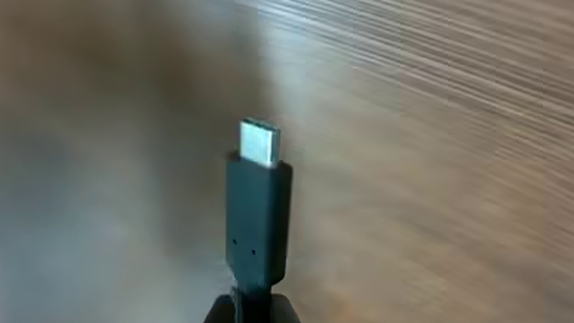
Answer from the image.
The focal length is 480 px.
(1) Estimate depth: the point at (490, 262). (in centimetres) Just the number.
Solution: 16.9
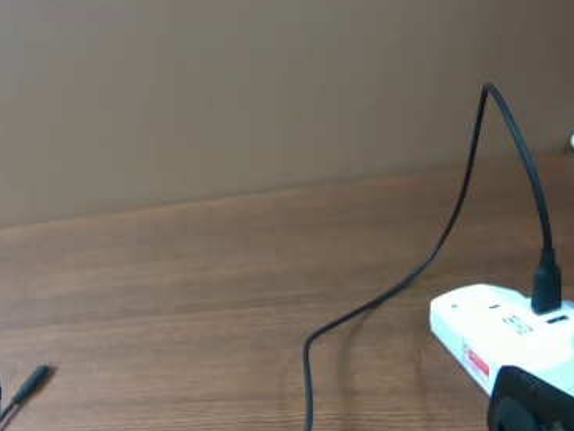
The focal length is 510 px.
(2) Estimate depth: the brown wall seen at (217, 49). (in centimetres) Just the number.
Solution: 55.4
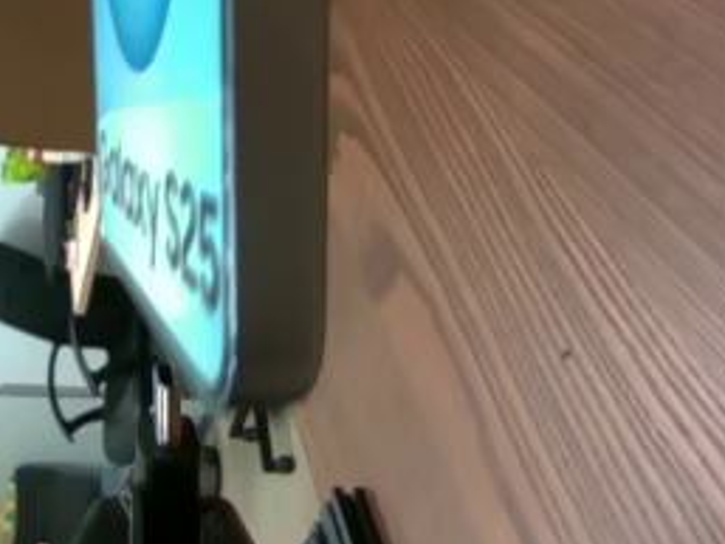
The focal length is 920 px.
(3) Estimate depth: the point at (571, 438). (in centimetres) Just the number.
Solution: 39.2
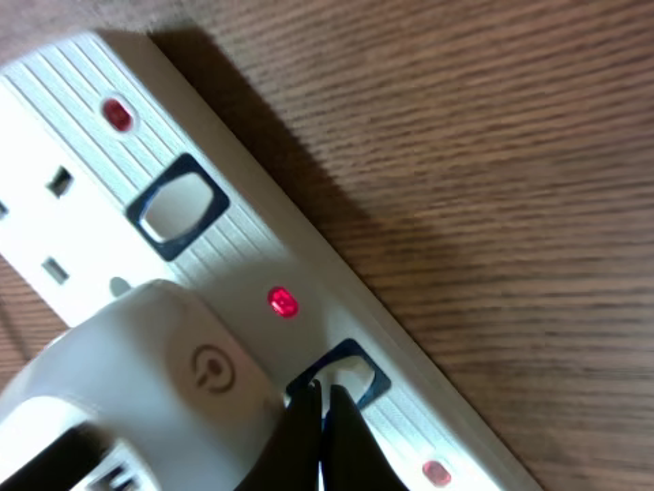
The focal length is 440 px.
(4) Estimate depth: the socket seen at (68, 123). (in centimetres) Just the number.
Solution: 9.4
